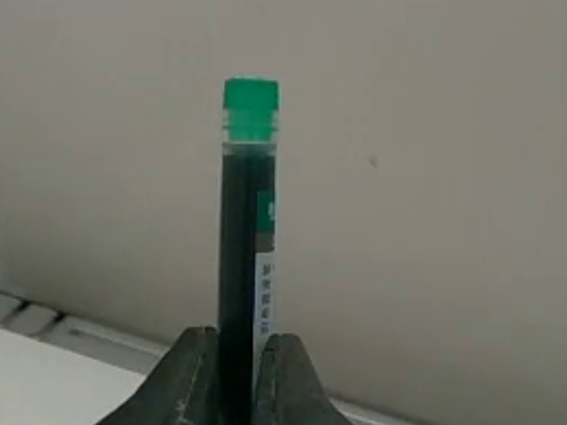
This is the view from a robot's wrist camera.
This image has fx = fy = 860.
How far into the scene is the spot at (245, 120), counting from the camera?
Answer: ~14.1 cm
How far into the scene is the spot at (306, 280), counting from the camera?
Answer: ~58.2 cm
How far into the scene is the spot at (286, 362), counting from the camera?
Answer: ~12.4 cm
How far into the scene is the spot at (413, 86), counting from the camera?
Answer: ~50.6 cm
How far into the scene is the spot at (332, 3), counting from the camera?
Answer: ~50.0 cm
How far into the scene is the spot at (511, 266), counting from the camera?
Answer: ~53.5 cm
